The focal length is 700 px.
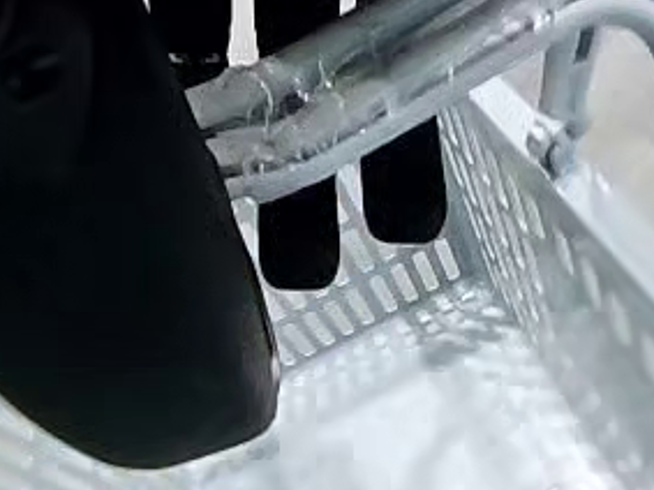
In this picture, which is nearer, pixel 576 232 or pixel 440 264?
pixel 576 232

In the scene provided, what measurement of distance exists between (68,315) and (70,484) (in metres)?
0.267

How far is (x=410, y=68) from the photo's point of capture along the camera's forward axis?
87 millimetres

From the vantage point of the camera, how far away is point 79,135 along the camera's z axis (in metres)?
0.056

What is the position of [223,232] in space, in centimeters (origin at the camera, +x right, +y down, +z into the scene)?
(-1.1, -0.1, 7.5)

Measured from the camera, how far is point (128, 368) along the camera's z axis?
2.96 inches

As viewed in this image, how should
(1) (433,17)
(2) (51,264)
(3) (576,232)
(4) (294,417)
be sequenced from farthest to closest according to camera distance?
(4) (294,417)
(3) (576,232)
(1) (433,17)
(2) (51,264)

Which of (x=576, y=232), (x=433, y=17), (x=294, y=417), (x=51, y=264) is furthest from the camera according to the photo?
(x=294, y=417)

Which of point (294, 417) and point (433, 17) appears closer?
point (433, 17)

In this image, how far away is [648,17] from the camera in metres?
0.112

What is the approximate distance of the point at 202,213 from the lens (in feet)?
0.230

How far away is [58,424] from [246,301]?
0.025 metres

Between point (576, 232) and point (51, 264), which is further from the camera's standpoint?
point (576, 232)

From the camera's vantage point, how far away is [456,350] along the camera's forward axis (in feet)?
1.301

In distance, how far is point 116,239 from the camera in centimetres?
6.4

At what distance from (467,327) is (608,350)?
13.6cm

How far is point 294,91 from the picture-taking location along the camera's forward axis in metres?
0.088

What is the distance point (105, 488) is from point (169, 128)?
30.0 centimetres

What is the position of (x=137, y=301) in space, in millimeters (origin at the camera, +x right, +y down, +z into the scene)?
(-19, 6, 69)

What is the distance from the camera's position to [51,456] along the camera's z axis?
29.6 centimetres

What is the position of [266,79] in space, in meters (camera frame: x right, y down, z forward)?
(-0.008, -0.022, 0.088)
